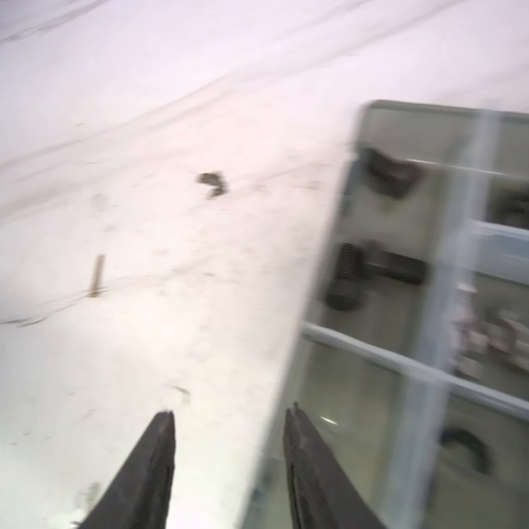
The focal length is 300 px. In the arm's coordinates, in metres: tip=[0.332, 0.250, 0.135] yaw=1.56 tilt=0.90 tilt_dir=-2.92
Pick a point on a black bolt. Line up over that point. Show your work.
Black bolt: at (344, 294)
Spot straight below the gripper: (272, 405)
Gap right in the picture ≈ 0.051 m
Gap up in the picture ≈ 0.059 m
Picture right, in the arm's axes = (cos(yaw), sin(yaw)) = (cos(1.56), sin(1.56)) = (0.011, 1.000)
Picture up, in the arm's axes = (-sin(yaw), cos(yaw)) = (-1.000, 0.011)
Move = gap right × picture right + gap up × picture up = 0.051 × (0.011, 1.000) + 0.059 × (-1.000, 0.011) = (-0.058, 0.052) m
Target = tip + move = (0.332, 0.250) + (-0.058, 0.052) = (0.274, 0.302) m
Distance to move = √((-0.058)² + 0.052²) = 0.078 m
Lined up before the move (within 0.02 m)? 0.078 ≥ 0.02, so no
